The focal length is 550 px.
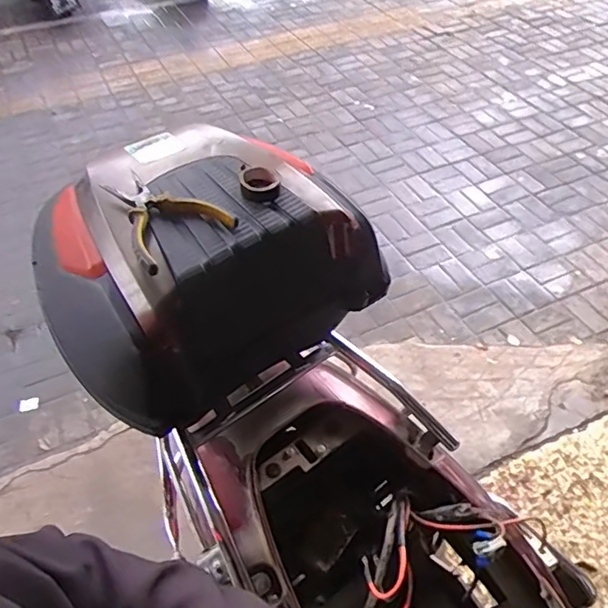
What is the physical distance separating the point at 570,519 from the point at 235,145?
138.9 cm

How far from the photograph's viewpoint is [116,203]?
60.6 centimetres

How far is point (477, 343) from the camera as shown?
213.4cm

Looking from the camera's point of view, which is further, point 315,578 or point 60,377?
point 60,377

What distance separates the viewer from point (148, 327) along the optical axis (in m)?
0.548

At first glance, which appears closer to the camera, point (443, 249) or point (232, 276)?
point (232, 276)

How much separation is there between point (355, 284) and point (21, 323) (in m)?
1.958

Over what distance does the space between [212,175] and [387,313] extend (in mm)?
1655

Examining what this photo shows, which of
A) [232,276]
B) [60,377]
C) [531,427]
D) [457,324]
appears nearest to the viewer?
[232,276]

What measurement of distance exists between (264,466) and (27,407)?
149.3cm

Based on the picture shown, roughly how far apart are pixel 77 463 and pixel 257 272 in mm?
1509

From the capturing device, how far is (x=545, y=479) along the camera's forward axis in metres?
1.587

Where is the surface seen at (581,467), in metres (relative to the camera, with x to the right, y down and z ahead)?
(0.813, 0.480, 1.613)

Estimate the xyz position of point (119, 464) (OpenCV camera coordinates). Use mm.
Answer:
(-594, 516, 1768)

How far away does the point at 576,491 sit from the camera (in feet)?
5.120

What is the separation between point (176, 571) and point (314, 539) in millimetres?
479

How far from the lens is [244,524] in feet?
2.462

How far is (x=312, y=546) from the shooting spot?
83.2cm

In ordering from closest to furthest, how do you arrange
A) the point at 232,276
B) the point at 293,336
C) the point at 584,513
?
the point at 232,276, the point at 293,336, the point at 584,513

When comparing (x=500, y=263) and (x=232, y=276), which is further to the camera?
(x=500, y=263)

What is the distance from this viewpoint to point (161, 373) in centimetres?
54.5

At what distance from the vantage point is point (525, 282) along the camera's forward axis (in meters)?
2.402

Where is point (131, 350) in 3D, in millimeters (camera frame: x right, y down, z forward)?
(-166, 45, 531)
